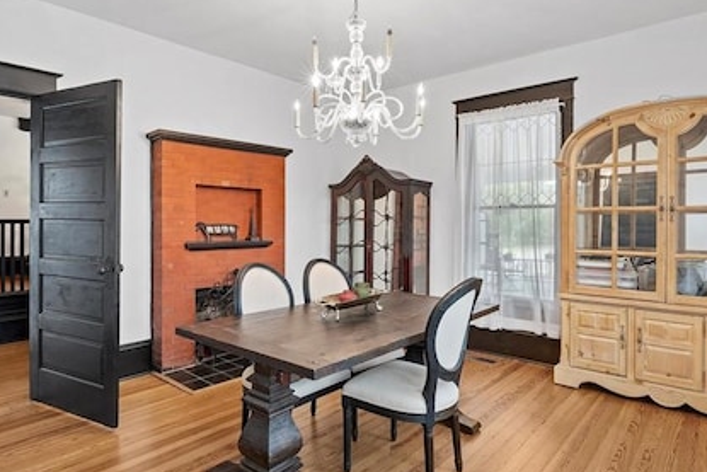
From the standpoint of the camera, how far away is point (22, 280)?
5.20 m

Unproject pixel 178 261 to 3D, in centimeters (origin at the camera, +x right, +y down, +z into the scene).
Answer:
(-155, 22, 404)

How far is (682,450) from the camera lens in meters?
2.79

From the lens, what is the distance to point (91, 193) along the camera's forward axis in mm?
2920

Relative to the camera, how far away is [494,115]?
4.59 metres

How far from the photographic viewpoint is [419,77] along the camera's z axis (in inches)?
197

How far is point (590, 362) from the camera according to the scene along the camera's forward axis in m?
3.69

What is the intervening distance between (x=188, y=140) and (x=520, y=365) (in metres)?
3.57

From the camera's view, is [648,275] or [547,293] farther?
[547,293]

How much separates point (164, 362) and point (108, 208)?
1.64m

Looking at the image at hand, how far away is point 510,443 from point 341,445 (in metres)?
0.99

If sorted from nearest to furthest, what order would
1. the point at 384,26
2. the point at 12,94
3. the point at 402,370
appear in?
the point at 402,370 < the point at 12,94 < the point at 384,26

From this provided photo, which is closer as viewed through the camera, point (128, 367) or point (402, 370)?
point (402, 370)

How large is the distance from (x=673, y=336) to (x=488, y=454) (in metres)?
1.68

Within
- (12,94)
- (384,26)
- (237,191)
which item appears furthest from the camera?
(237,191)

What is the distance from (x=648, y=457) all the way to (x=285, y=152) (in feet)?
12.7

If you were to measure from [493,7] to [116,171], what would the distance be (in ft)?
9.22

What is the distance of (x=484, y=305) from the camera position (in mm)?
4679

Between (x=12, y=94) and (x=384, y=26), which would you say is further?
(x=384, y=26)

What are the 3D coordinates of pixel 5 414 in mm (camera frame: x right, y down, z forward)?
(-2287, 1174, 2959)

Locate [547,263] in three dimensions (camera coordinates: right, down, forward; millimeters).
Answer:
(1725, 243, 4335)

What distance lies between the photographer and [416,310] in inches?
114

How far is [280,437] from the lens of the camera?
2.18m
